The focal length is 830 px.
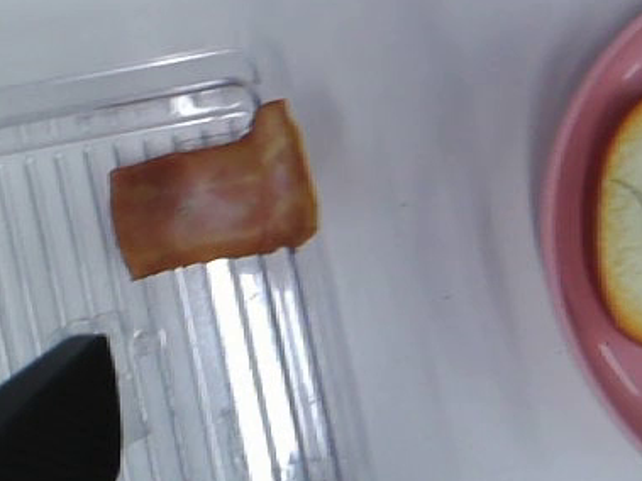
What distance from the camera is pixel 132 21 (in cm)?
32.2

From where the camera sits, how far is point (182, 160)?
31.6cm

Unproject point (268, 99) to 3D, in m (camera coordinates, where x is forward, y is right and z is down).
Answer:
(0.322, -0.020, -0.055)

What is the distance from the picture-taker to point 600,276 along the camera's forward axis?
0.992 ft

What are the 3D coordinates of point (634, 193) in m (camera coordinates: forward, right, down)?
(0.298, 0.114, -0.017)

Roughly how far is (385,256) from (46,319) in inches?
5.10

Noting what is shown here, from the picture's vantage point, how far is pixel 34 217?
0.327m

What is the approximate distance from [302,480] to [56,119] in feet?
0.545

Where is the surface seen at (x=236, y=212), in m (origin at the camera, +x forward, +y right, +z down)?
(0.314, -0.031, -0.011)

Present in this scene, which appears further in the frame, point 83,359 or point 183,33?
point 183,33

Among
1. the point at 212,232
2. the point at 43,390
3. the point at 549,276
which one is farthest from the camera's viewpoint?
the point at 212,232

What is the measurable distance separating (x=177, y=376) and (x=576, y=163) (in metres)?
0.171

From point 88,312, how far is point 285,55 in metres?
0.123

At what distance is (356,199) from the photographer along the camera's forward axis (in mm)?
324

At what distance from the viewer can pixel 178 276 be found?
1.074ft

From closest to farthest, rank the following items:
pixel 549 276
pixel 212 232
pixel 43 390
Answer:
1. pixel 43 390
2. pixel 549 276
3. pixel 212 232

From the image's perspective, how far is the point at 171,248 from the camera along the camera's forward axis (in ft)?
1.040

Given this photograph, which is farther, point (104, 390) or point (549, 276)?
point (549, 276)

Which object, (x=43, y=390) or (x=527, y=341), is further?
(x=527, y=341)

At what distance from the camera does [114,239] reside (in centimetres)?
32.7

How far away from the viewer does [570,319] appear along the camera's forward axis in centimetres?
30.0

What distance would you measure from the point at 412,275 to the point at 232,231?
7.1 centimetres

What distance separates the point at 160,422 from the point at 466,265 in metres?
0.131
